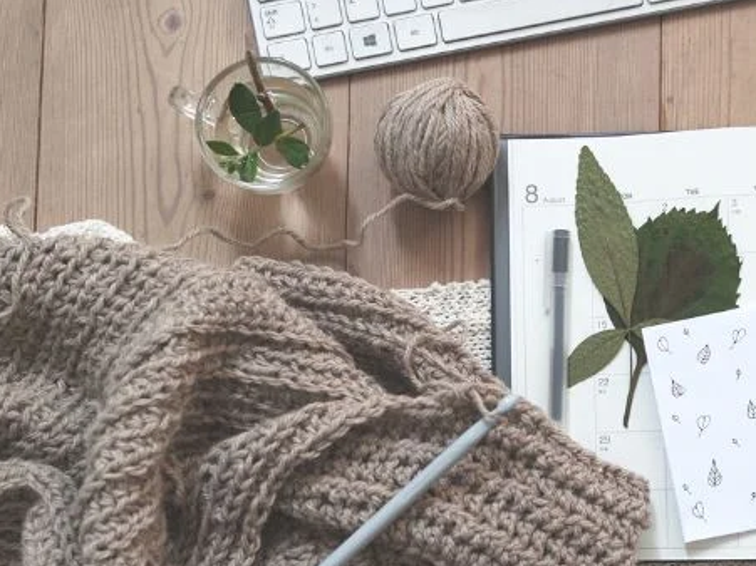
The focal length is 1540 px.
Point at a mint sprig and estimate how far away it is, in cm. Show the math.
Position in the image: (260, 136)
Endpoints: (227, 108), (300, 168)
Span in the image = √((300 - 227)² + (168 - 108)²) = 94 px
True span ≈ 4.5 cm
Distance = focal length · true span / span in the image = 1540 · 4.5 / 94 = 73.7 cm
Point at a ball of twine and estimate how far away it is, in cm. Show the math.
Position in the image: (436, 143)
Endpoints: (436, 79), (436, 208)
Span in the image = 208 - 79 = 129 px
True span ≈ 6.2 cm
Distance = focal length · true span / span in the image = 1540 · 6.2 / 129 = 74.0 cm
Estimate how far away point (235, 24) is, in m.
0.781
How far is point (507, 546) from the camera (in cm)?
71.2
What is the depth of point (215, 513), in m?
0.706
